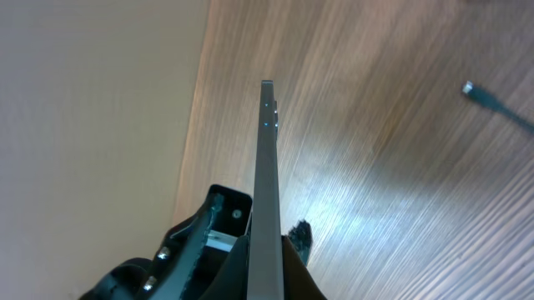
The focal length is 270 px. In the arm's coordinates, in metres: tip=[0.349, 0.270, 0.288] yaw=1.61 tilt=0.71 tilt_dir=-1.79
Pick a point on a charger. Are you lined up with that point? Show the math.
Charger: at (490, 101)
Going straight down, the gripper lands at: (426, 130)
Error right in the picture ~ 0.052 m
Error up in the picture ~ 0.038 m
Picture right, in the arm's axes = (cos(yaw), sin(yaw)) = (cos(1.61), sin(1.61)) = (-0.039, 0.999)
Picture up, in the arm's axes = (-sin(yaw), cos(yaw)) = (-0.999, -0.039)
Move = error right * picture right + error up * picture up = 0.052 * (-0.039, 0.999) + 0.038 * (-0.999, -0.039) = (-0.040, 0.050) m
Goal = tip + move = (0.349, 0.270) + (-0.040, 0.050) = (0.309, 0.320) m
Length of the move = sqrt((-0.040)**2 + 0.050**2) = 0.064 m
Lined up (within 0.02 m)? 0.064 >= 0.02, so no
